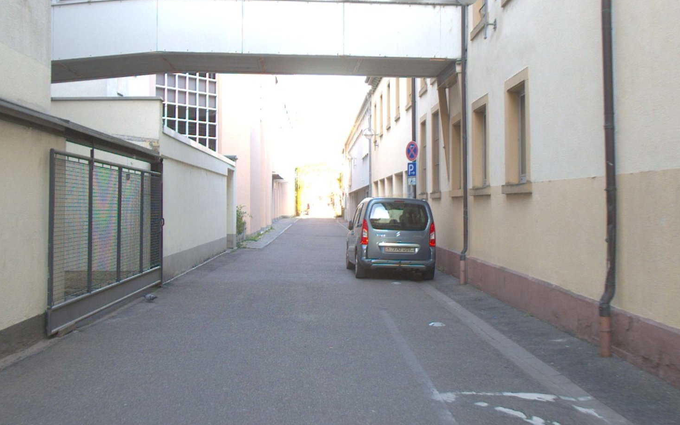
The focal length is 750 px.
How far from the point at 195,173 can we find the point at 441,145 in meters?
6.23

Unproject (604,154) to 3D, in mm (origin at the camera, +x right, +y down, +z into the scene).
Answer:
(2878, -600, 8170)

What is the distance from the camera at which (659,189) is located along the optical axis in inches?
270

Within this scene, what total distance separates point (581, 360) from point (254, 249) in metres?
20.8

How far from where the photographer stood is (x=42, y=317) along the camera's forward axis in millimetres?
8007

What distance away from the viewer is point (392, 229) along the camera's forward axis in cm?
1658

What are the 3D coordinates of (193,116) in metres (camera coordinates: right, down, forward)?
(-6.61, -4.13, 33.68)

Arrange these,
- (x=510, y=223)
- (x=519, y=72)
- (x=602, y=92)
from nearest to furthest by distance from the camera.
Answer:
(x=602, y=92) < (x=519, y=72) < (x=510, y=223)

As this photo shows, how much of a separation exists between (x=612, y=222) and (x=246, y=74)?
37.1 feet

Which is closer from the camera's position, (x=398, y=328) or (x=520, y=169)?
(x=398, y=328)

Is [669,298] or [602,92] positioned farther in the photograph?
[602,92]

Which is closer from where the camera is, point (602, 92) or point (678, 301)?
point (678, 301)

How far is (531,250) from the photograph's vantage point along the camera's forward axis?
437 inches

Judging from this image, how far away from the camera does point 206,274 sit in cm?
1752

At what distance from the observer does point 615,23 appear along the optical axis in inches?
299

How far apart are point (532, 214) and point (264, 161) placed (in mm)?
32219

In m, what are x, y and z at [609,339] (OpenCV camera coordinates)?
(2.70, 1.21, 7.62)

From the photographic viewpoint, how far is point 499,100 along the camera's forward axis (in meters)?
12.8

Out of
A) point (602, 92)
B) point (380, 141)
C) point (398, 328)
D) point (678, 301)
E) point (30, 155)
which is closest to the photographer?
point (678, 301)

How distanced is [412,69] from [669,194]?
1042 centimetres

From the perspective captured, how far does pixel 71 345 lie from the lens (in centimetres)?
830

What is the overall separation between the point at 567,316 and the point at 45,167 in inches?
250

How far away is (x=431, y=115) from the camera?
20.8 m
